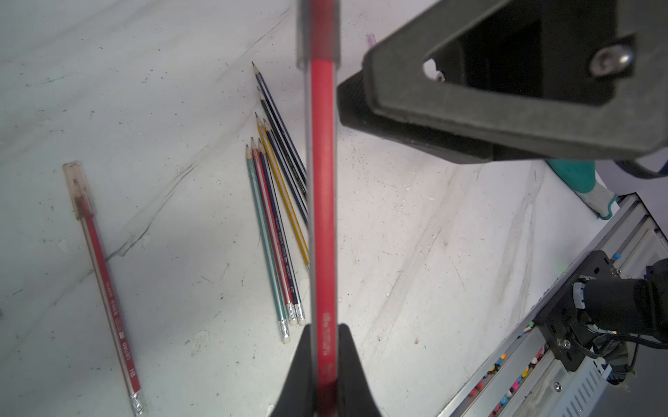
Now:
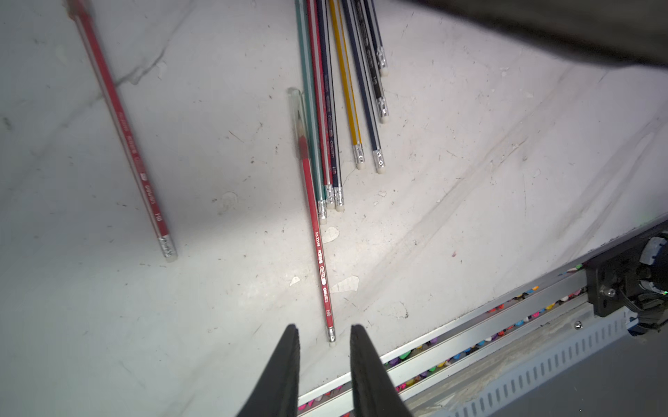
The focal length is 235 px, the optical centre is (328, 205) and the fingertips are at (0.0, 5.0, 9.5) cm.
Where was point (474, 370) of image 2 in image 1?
out of view
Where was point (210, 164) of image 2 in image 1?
[184, 308]
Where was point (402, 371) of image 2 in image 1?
out of view
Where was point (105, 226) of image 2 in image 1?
[74, 397]
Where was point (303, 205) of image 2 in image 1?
[270, 327]
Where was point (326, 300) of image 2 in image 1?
out of view
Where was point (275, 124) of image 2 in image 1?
[239, 262]
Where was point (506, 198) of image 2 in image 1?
[443, 278]
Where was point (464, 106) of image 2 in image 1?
[386, 216]
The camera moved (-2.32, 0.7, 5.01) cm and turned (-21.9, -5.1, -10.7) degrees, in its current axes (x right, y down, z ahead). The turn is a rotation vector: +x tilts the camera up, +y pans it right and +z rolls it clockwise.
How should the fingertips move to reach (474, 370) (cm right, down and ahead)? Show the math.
In image 1: out of view, so can't triangulate
Depth ≈ 25.8 cm
Right of the camera ≈ 16.1 cm
Down from the camera ≈ 17.1 cm
Offset = (right, down, depth) - fingertips = (16.1, 17.1, 25.8) - (0.0, 5.0, 9.5) = (16.1, 12.1, 16.3) cm
Between the fingers? no
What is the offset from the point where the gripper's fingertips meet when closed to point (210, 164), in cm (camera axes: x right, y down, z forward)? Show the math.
In image 1: (184, 308)
Lens distortion: small, but non-square pixels can throw off triangulation
Depth ≈ 17.4 cm
Right of the camera ≈ -8.7 cm
Down from the camera ≈ -2.8 cm
Offset = (right, down, depth) - fingertips = (-8.7, -2.8, 17.4) - (0.0, 5.0, 9.5) = (-8.7, -7.8, 7.9) cm
Between the fingers? no
